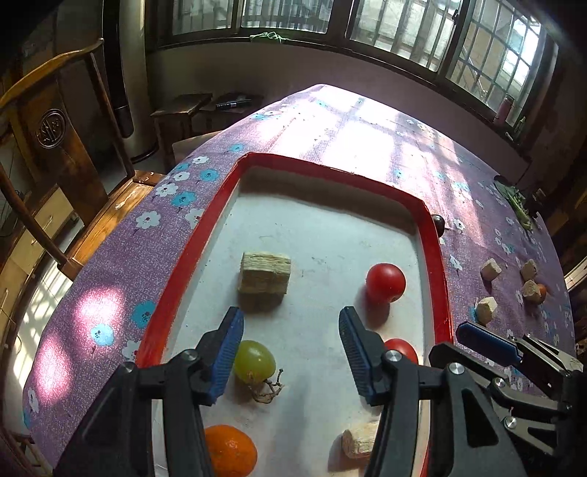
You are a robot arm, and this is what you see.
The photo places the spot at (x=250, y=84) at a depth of forty-two inches.
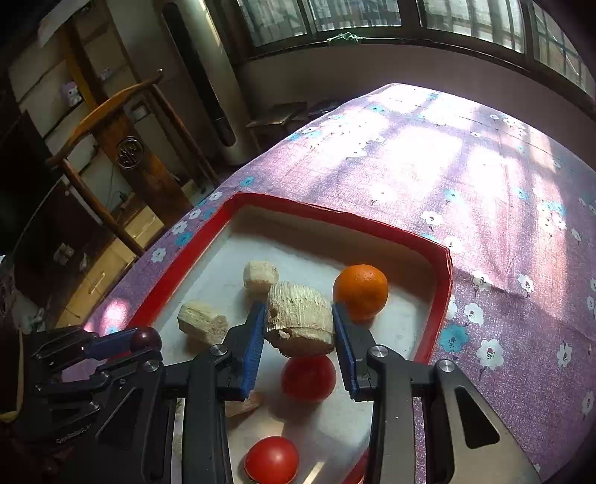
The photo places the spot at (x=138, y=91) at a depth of seventeen inches.
